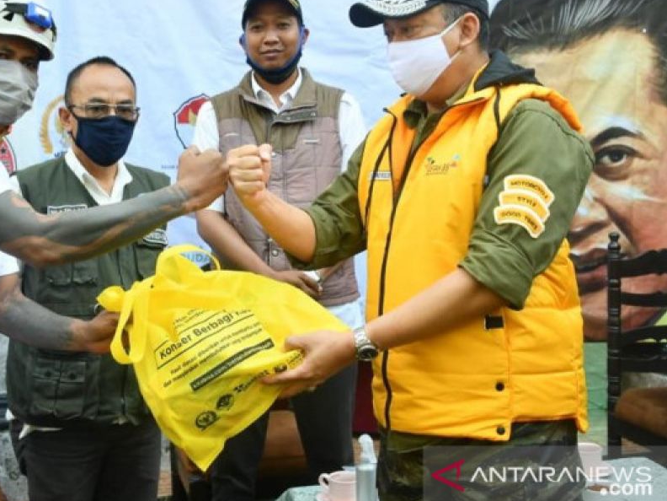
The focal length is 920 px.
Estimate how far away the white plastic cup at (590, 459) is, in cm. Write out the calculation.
Endpoints: (590, 442), (590, 482)
Actual span ≈ 10.8 cm
Span in the image = 482 - 442 = 40 px
Distance from the camera = focal length × actual span / span in the image = 920 × 10.8 / 40 = 248.4 cm
